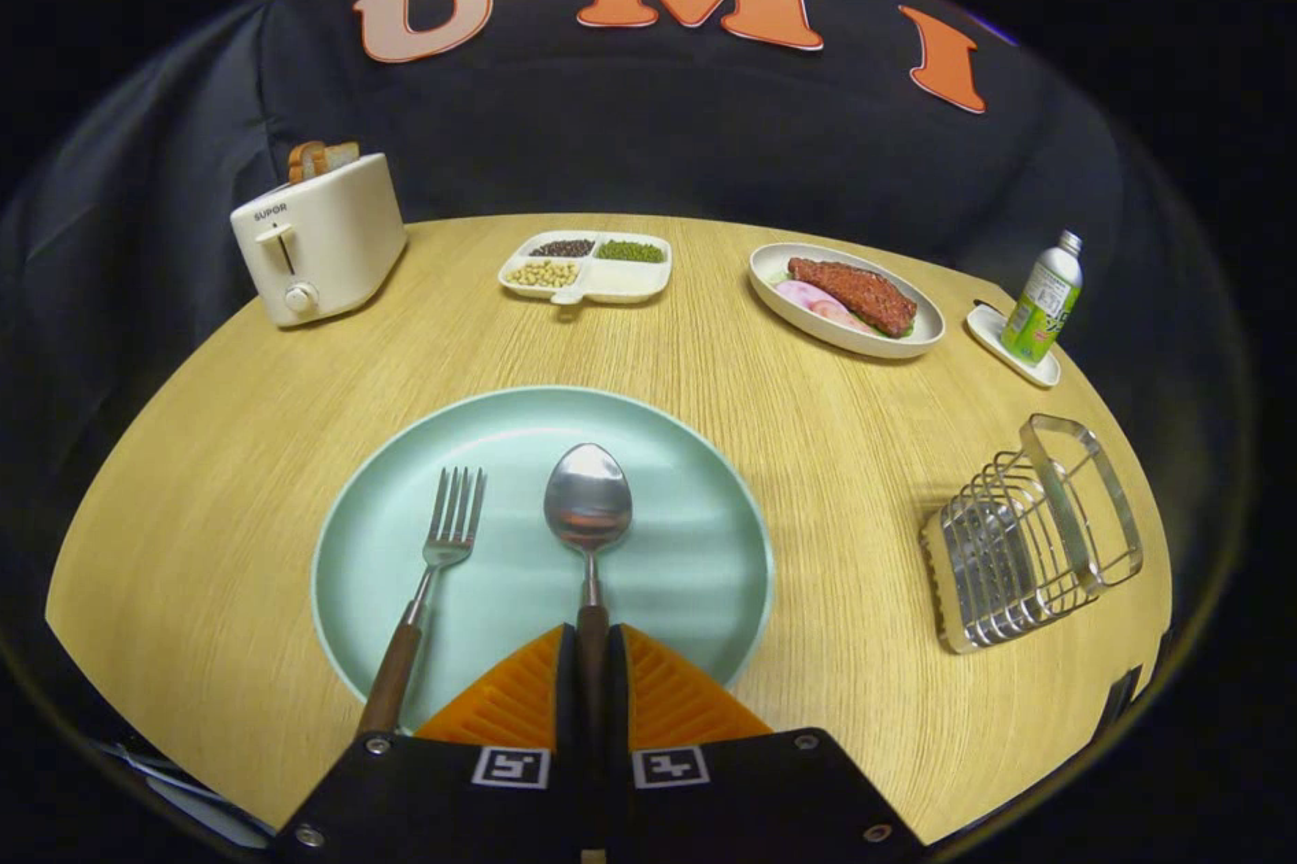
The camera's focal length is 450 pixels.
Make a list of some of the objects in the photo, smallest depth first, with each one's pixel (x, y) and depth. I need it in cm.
mint green plate: [691, 569], 19.9 cm
fork with brown handle: [458, 504], 22.3 cm
bread slice: [309, 159], 27.5 cm
cooked meat: [872, 298], 34.0 cm
white divided tray: [598, 280], 37.4 cm
white oval plate: [767, 264], 39.5 cm

